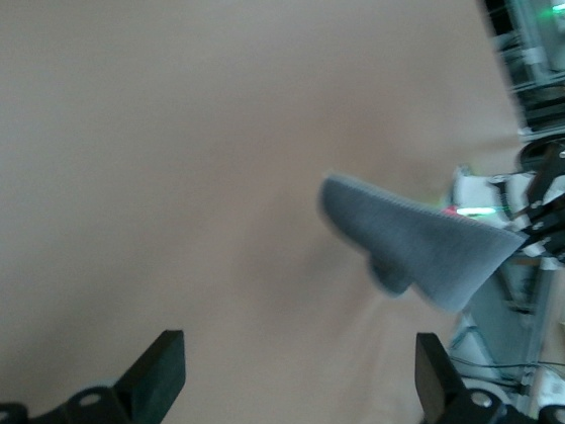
[request] tcp to the towel seen at (414, 243) along the approach axis, how far
Give it in mm. Format: JSON
[reply] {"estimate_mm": 235}
[request] How far do I need to slide sideways to line up with the towel seen at (414, 243)? Give it in mm. Format: JSON Use signs: + is left.
[reply] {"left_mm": -100}
